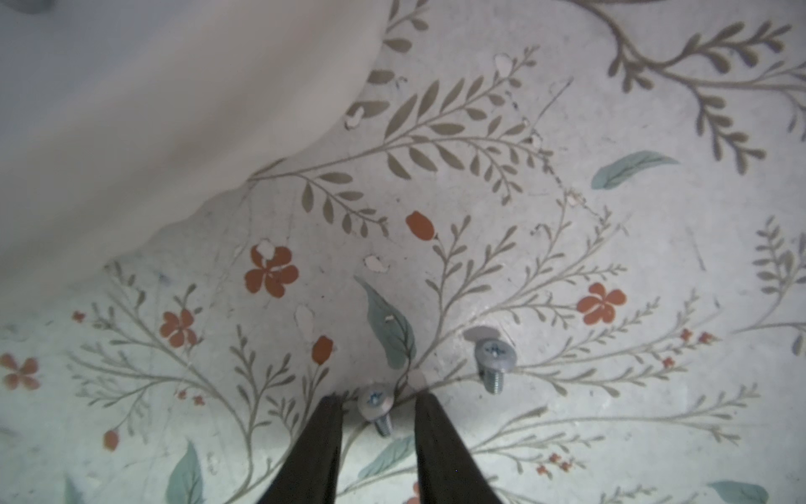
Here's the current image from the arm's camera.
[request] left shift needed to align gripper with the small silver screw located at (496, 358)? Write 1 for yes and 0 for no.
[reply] 0
